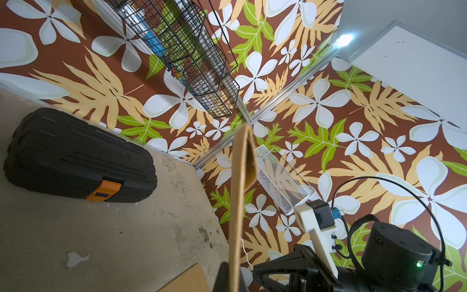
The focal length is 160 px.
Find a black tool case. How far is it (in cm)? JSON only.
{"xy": [67, 159], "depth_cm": 26.4}
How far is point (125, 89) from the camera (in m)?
0.46
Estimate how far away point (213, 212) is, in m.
0.73
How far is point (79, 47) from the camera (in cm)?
35.6
